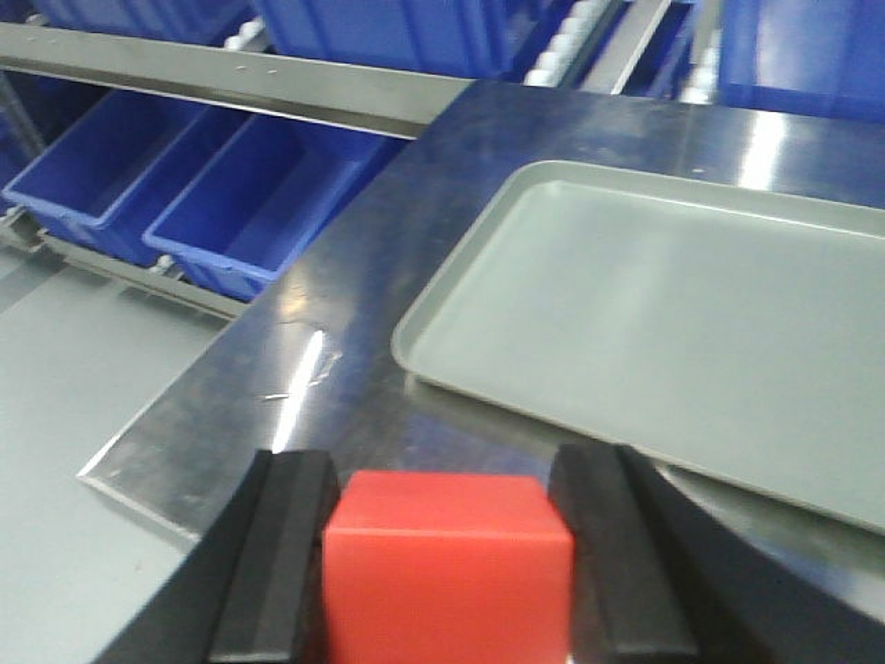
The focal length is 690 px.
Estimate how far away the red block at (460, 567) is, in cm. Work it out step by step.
Physical size ≈ 3.3 cm
Endpoints: (324, 567), (571, 567)
Size in pixels = 571 - 324 = 247 px
Distance from the camera = focal length · physical size / size in pixels = 690 · 3.3 / 247 = 9.2 cm
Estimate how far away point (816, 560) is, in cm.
31.4
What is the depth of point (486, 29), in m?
0.645
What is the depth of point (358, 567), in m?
0.091
